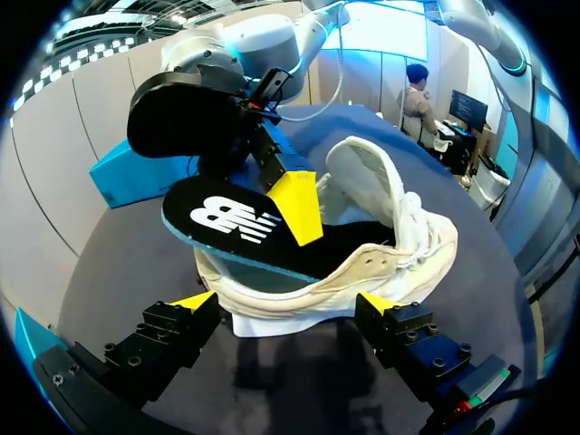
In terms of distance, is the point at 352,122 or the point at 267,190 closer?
the point at 267,190

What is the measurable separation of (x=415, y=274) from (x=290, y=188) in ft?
0.45

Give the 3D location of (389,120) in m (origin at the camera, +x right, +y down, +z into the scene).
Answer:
(1.153, -1.166, 1.742)

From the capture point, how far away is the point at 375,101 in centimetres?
165.6

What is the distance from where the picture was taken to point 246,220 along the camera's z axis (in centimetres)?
10.7

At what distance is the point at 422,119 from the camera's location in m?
1.27

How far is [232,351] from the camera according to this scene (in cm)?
16.0

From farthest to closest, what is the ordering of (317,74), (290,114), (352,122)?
(317,74)
(290,114)
(352,122)

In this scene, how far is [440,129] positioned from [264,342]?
2273 mm

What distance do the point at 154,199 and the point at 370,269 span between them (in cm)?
45.6

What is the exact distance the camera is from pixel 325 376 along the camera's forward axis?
13.6 centimetres

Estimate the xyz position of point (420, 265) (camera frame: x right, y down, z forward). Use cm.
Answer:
(12.0, 4.0, 14.1)

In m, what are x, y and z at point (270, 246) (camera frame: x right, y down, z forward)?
(-0.010, 0.014, 0.106)

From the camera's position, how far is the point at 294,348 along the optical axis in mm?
161

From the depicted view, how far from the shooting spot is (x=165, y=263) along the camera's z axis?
24.5 centimetres

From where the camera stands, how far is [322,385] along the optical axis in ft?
0.42

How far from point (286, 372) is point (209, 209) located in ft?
0.54

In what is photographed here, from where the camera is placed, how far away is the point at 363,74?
1469mm

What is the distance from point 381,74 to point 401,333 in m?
2.31

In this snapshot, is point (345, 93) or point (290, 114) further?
point (345, 93)

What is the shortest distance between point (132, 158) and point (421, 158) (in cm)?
69.8

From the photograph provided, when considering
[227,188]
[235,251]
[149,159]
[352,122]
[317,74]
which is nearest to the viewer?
[235,251]

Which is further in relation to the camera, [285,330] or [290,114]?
[290,114]
